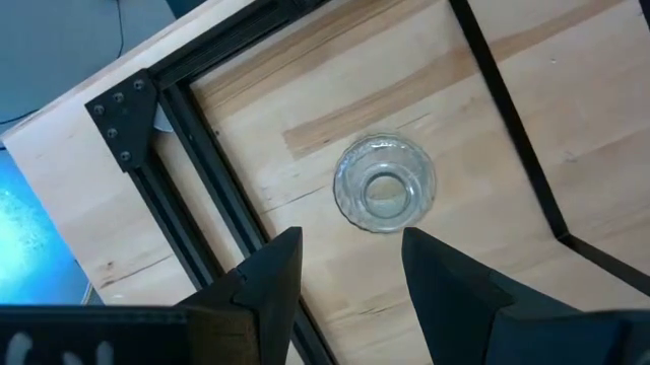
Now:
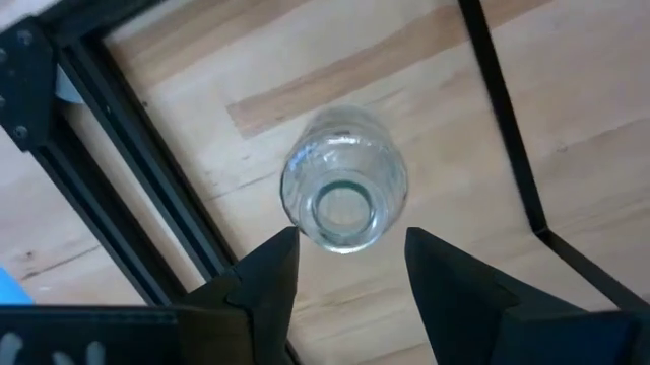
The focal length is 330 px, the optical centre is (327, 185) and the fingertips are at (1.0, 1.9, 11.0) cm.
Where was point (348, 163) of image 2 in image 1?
[389, 159]
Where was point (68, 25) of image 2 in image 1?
[169, 74]
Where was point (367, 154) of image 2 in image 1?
[402, 153]
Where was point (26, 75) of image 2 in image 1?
[135, 112]
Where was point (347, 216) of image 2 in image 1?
[389, 197]
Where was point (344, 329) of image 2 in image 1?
[383, 337]
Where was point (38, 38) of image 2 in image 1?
[147, 84]
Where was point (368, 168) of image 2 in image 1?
[404, 163]
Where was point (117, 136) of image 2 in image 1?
[197, 158]
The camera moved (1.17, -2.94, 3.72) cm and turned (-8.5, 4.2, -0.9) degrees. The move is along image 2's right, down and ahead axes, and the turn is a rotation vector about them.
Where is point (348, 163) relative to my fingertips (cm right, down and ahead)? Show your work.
In image 1: (389, 159)
Lens distortion: small
Without the rotation = (389, 159) rotated by (8.5, -4.2, 0.9) degrees = (366, 110)
Shift in y = 110 − 163 = -53 px
Pixels from centre = 110 − 185 = -75 px
Depth = (focal length × move down − pixels from centre × move ahead) / shift = (330 × (-2.94) − (-75) × 3.72) / (-53) = (-970.2 − (-279)) / (-53) = -691.2 / (-53) = 13.0 cm
Right of the camera = (x − centre x) × depth / focal length = (348 − 327) × 13.0 / 330 = 0.8 cm
Down from the camera = (y − centre y) × depth / focal length = (163 − 185) × 13.0 / 330 = -0.9 cm
Offset = (right, down, depth) − fingertips = (0.8, -0.9, 13.0) − (1.0, 1.9, 11.0) = (-0.2, -2.8, 2.0) cm
Would closing now pinch that exact spot? no
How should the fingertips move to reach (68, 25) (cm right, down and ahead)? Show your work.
In image 1: (169, 74)
Lens distortion: small
Without the rotation = (169, 74) rotated by (8.5, -4.2, 0.9) degrees = (129, 7)
Shift in x = 129 − 68 = 61 px
Pixels from centre = 129 − 327 = -198 px
Depth = (focal length × move right − pixels from centre × move ahead) / shift = (330 × 1.17 − (-198) × 3.72) / 61 = (386.1 − (-736.56)) / 61 = 1122.66 / 61 = 18.4 cm
Right of the camera ≈ -14.6 cm
Down from the camera ≈ -9.0 cm
Offset = (right, down, depth) − fingertips = (-14.6, -9.0, 18.4) − (1.0, 1.9, 11.0) = (-15.6, -10.9, 7.4) cm
Would closing now pinch that exact spot? no
